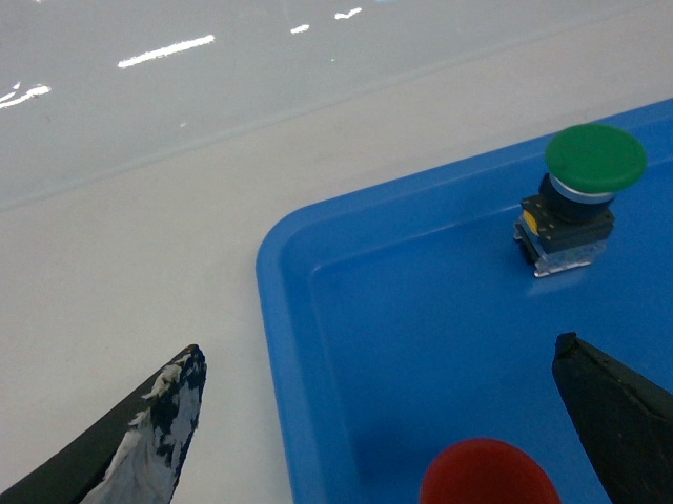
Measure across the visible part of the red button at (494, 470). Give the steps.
Real size ≈ 3.1 cm
Edge pixels: (427, 470), (544, 470)
Size in the image = 544 - 427 = 117 px
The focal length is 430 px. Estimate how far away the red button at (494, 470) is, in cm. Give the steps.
Distance from the camera = focal length * real size / size in the image = 430 * 3.1 / 117 = 11.4 cm
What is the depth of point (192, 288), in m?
0.26
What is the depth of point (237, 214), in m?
0.29
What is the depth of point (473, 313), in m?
0.22
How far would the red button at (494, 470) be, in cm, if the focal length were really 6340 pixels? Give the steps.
Distance from the camera = focal length * real size / size in the image = 6340 * 3.1 / 117 = 168.0 cm
